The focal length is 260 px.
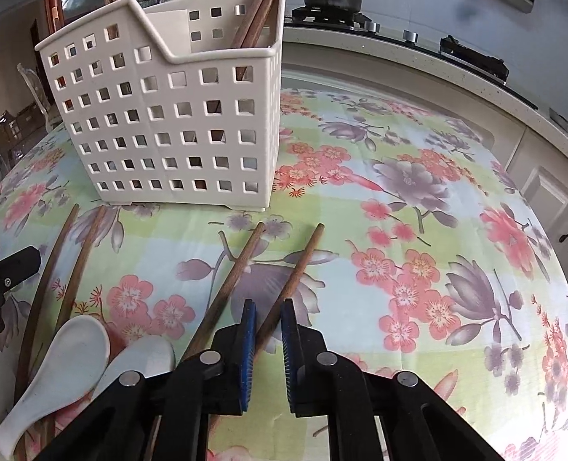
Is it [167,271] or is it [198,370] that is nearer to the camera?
[198,370]

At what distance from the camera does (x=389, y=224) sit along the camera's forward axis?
17.9 cm

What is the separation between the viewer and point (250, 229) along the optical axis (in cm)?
17.0

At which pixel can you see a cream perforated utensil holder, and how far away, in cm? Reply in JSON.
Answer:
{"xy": [166, 110], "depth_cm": 12.0}

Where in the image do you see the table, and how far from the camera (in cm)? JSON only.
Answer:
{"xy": [456, 219], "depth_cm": 18.9}

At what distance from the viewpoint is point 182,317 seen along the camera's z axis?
0.415ft

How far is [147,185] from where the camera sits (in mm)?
163

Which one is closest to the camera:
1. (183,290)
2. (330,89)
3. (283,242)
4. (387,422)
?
(387,422)

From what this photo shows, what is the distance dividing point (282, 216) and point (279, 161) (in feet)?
0.229

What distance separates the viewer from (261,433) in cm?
9.0

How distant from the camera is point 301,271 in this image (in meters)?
0.148

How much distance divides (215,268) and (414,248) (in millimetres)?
133

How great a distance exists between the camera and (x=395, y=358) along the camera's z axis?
11.5 centimetres

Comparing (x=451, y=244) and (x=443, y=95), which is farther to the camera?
(x=443, y=95)

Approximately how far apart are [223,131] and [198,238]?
0.071 m

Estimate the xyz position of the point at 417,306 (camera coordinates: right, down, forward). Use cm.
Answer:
(8.0, 4.4, 13.6)

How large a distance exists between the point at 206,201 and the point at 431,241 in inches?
6.49

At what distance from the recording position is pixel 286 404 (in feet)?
0.328

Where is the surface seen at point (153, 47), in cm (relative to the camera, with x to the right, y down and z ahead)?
(-6.1, -9.1, 9.1)
